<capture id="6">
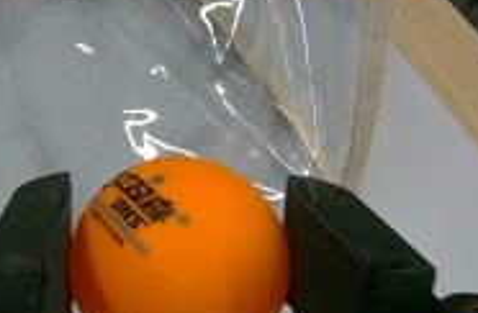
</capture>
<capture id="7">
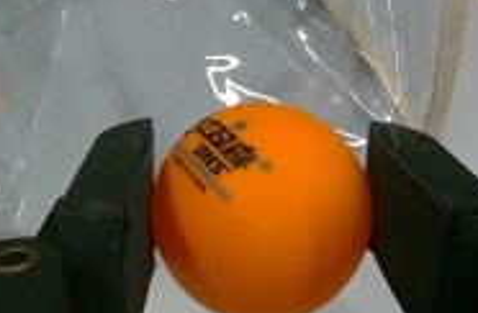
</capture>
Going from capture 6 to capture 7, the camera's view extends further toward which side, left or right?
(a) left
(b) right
a
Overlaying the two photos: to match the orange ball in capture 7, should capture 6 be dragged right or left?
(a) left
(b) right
b
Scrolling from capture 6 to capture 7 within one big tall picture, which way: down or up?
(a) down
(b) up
a
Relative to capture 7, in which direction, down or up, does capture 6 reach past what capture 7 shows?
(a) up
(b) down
a
